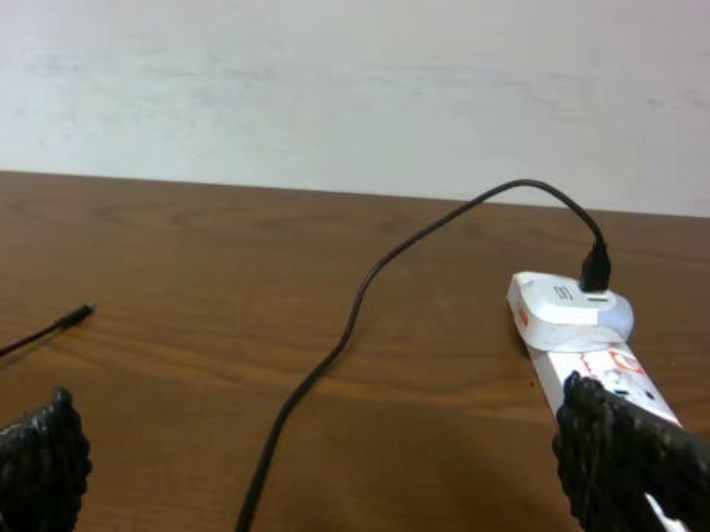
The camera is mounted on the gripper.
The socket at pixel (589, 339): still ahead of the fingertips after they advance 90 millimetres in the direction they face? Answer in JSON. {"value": true}
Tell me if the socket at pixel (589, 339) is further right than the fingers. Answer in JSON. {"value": true}
